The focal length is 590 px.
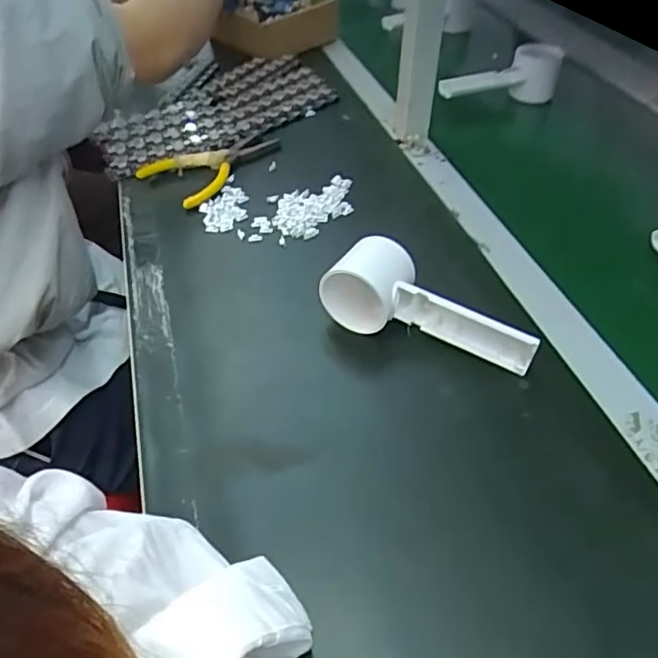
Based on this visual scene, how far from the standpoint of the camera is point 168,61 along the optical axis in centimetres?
65.3

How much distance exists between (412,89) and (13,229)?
42.3 centimetres

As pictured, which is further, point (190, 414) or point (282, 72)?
point (282, 72)

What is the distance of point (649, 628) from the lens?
32.8cm

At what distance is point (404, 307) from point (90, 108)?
0.326m

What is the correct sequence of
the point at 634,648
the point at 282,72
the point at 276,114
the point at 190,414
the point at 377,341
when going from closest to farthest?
the point at 634,648, the point at 190,414, the point at 377,341, the point at 276,114, the point at 282,72

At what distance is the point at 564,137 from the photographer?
0.800 meters

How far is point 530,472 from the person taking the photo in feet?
1.262

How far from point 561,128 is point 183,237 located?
54.0 centimetres

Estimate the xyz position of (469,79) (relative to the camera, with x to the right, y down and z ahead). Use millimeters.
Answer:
(172, -308, 727)

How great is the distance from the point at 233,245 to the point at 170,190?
4.67 inches

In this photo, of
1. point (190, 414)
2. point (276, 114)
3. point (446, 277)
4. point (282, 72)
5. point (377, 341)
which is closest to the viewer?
point (190, 414)

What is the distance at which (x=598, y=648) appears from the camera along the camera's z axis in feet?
1.090

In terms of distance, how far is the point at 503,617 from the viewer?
35.1 centimetres

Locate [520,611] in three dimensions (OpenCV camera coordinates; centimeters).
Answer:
(11.4, 16.8, 35.1)

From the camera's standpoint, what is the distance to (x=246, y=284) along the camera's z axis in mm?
498

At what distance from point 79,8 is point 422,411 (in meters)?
0.401

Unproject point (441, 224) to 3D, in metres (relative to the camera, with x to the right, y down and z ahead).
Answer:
(0.097, -0.090, 0.508)

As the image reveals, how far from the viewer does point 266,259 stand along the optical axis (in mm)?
524

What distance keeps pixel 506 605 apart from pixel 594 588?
0.052 m

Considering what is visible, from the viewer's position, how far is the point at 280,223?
548 mm

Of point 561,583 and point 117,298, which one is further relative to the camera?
point 117,298

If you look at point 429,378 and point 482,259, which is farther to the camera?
point 482,259
